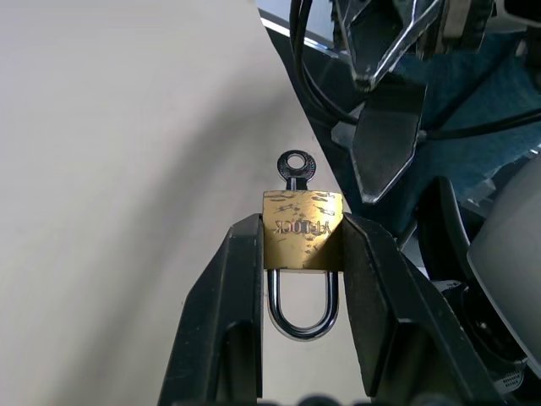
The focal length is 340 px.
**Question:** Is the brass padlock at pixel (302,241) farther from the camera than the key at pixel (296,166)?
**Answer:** no

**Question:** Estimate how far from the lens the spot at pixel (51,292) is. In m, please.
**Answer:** 0.173

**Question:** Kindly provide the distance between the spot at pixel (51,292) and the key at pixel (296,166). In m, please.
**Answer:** 0.151

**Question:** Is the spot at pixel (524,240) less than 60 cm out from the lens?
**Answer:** yes

